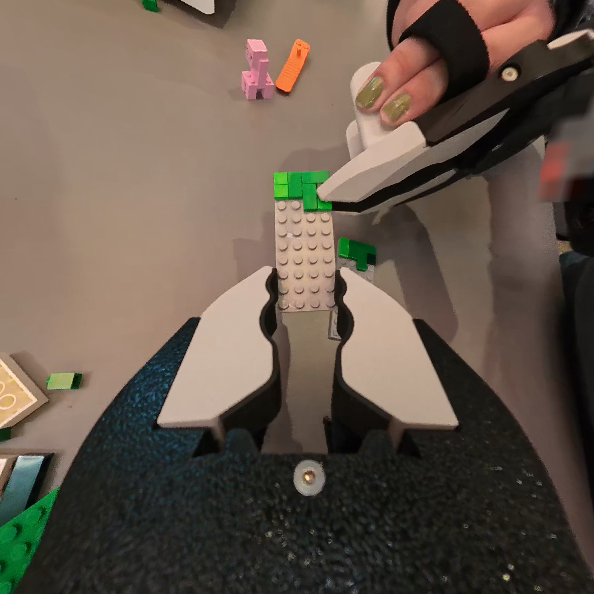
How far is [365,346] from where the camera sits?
8.3 cm

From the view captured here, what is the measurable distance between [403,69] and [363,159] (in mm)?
40

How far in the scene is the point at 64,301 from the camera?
157 millimetres

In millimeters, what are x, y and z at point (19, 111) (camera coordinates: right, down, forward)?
(-185, -124, 184)

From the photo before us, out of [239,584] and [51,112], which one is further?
[51,112]

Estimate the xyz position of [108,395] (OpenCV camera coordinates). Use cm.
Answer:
(-10.0, 5.2, 14.9)

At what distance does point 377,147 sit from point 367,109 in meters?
0.02

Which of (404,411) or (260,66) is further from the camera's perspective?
(260,66)

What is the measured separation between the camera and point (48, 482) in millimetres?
133

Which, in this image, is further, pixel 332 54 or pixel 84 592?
pixel 332 54

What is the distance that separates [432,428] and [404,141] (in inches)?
4.73

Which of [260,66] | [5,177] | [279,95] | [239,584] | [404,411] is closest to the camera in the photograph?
[239,584]

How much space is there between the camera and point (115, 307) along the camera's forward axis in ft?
0.54

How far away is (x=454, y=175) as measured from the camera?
0.571 ft

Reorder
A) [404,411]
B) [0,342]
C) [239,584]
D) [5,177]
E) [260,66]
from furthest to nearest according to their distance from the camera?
1. [260,66]
2. [5,177]
3. [0,342]
4. [404,411]
5. [239,584]

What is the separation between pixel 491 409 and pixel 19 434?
19.6 centimetres

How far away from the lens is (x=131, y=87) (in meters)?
0.21

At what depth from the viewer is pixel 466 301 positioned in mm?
235

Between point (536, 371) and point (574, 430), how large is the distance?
53 mm

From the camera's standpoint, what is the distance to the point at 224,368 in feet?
0.25

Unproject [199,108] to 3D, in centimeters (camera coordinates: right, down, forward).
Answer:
(-8.1, -15.7, 22.4)

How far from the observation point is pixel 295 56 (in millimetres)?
266

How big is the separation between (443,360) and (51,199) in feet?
0.76
